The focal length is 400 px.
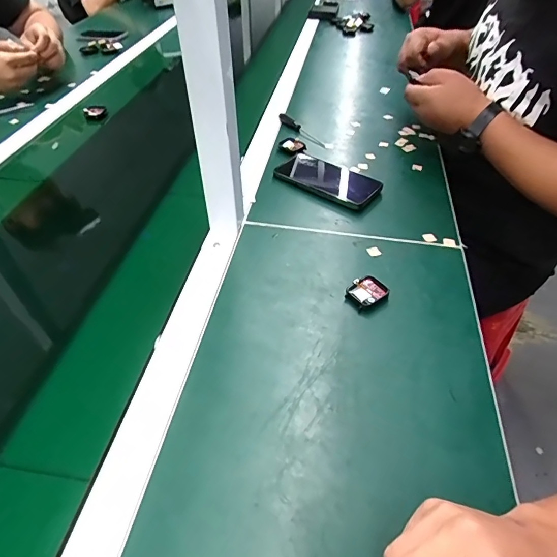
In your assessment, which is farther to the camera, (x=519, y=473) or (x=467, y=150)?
(x=519, y=473)

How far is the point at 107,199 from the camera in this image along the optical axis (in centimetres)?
173.9

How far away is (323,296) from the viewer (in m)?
0.47

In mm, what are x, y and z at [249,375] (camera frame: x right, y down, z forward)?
(-29, 96, 394)

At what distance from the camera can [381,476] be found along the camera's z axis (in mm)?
338

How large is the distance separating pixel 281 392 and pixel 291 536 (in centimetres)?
11.8

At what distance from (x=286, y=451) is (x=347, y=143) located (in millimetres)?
570

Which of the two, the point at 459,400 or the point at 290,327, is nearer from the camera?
the point at 459,400

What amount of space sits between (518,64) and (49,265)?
1.32m

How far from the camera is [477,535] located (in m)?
0.23

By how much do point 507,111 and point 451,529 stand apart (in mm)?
605

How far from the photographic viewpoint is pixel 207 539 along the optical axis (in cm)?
30.2

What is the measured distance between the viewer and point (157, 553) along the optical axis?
0.971 ft

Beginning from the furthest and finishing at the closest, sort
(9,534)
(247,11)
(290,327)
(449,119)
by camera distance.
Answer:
(247,11), (449,119), (290,327), (9,534)

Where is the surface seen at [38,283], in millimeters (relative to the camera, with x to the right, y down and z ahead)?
(-774, 17, 1284)

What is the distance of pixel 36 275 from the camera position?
4.176 ft

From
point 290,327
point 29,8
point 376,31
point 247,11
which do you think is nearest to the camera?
point 290,327

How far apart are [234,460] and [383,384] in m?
0.16

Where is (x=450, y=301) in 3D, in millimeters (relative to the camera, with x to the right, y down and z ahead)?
(202, 27, 468)

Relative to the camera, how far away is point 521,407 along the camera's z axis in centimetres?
117.7

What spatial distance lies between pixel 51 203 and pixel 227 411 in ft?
3.57

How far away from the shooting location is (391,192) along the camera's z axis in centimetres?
61.8

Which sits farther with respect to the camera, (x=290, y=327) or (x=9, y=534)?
(x=290, y=327)
